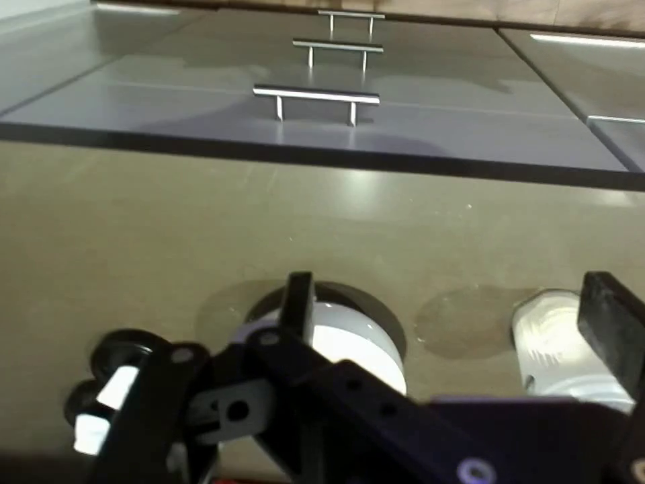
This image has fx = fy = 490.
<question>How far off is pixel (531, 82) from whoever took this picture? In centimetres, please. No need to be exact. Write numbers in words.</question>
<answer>sixty-eight centimetres</answer>
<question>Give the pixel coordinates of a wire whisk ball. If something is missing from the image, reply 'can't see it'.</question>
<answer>can't see it</answer>
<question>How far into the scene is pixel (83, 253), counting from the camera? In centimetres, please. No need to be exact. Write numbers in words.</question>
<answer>forty-eight centimetres</answer>
